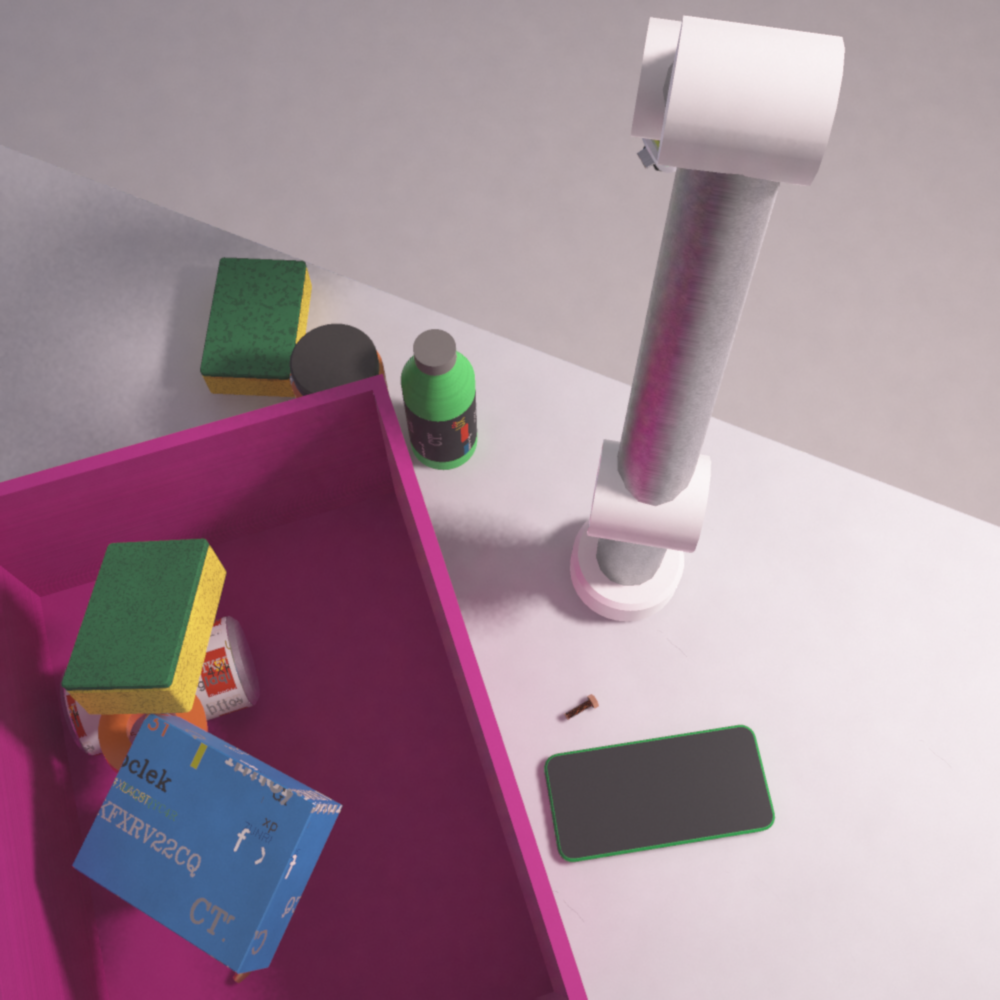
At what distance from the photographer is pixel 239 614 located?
824mm

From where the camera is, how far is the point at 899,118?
1922mm

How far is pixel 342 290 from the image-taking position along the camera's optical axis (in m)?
0.941

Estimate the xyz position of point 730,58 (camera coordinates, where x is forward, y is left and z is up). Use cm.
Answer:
(45.7, -9.7, 18.6)

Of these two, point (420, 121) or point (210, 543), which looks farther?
point (420, 121)

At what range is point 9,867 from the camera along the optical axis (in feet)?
2.053

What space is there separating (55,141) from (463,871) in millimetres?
1630

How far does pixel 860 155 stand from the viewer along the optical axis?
1.889 metres

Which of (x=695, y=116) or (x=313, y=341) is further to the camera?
(x=313, y=341)

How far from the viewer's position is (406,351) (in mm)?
917

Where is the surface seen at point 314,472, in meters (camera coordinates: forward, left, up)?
(0.789, 0.135, 0.020)

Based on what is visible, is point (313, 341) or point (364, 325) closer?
point (313, 341)

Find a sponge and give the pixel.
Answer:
[255,326]

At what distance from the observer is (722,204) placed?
502mm

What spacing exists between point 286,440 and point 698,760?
36.7cm

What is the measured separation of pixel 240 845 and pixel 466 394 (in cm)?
34.3

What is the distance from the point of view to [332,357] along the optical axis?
0.791 meters

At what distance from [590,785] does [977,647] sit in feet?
1.026
